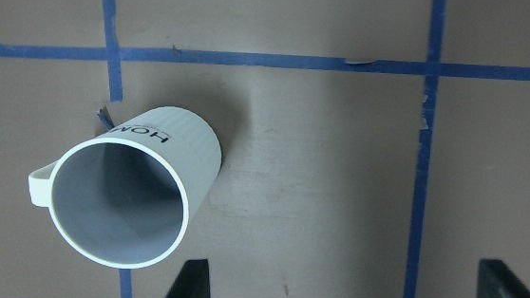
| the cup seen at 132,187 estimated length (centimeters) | 12 |
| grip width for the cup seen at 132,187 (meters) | 0.08 |
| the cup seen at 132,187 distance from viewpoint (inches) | 13 |
